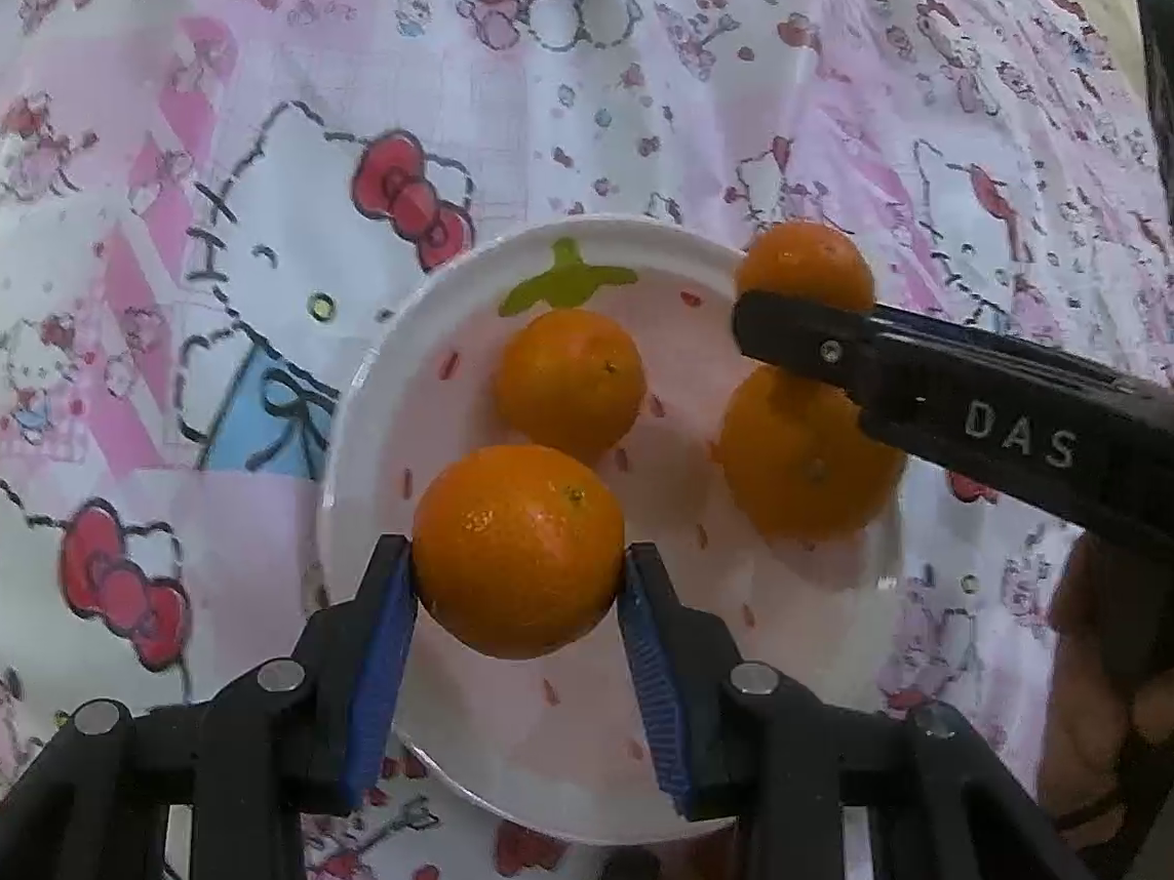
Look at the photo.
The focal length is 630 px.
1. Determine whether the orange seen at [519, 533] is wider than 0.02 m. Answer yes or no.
Yes.
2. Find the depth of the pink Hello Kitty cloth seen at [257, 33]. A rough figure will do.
The camera is 0.20 m from the pink Hello Kitty cloth seen at [257, 33].
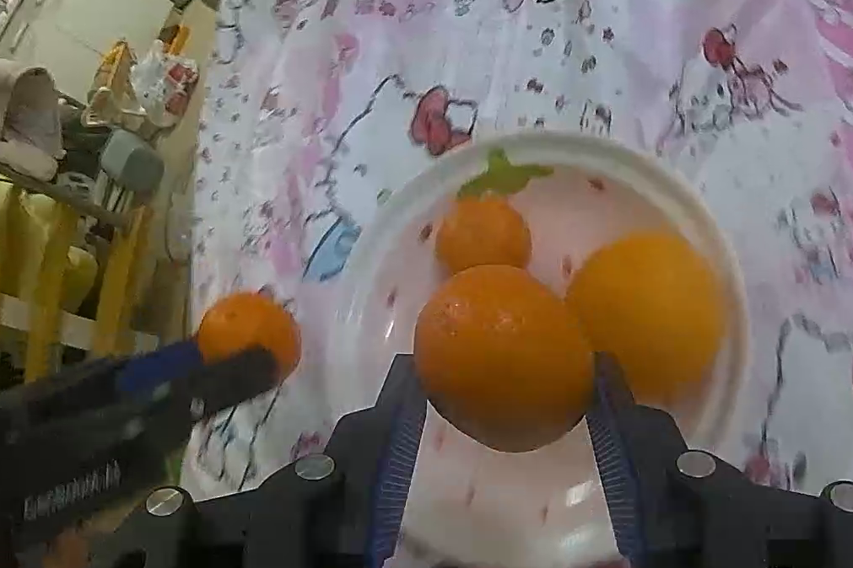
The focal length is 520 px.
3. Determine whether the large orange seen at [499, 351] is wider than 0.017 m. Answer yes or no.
Yes.
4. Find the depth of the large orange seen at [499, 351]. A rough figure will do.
The camera is 0.10 m from the large orange seen at [499, 351].
